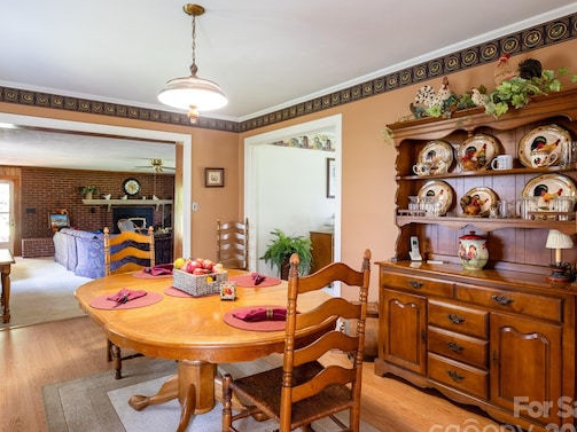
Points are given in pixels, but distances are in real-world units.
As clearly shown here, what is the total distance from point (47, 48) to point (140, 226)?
805 cm

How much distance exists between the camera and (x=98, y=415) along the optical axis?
82.2 inches

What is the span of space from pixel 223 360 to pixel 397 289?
1.59 meters

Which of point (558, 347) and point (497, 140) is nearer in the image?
point (558, 347)

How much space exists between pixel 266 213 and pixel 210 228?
2.78ft

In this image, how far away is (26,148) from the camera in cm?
596

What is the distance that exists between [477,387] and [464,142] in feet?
5.16

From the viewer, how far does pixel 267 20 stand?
2285mm

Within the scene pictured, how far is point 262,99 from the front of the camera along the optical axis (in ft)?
13.0

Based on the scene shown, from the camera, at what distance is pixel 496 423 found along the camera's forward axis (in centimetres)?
222

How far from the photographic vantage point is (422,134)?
8.79 ft

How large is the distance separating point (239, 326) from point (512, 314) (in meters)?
1.53

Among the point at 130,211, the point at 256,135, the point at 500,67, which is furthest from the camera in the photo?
the point at 130,211

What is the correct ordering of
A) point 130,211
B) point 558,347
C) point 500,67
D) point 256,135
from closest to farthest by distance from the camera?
point 558,347
point 500,67
point 256,135
point 130,211

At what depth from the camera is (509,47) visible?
252 centimetres

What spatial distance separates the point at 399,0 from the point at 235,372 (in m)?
2.64

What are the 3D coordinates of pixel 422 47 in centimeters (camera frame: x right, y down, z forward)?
(96, -121, 275)

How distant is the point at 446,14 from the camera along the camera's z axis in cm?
229

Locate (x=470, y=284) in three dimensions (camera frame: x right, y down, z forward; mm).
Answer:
(1072, 408, 2266)

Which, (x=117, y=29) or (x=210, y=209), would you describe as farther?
(x=210, y=209)

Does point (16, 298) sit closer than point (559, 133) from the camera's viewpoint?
No

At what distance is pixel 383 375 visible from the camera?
275 cm

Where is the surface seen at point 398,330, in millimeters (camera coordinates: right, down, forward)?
(761, 800, 2634)
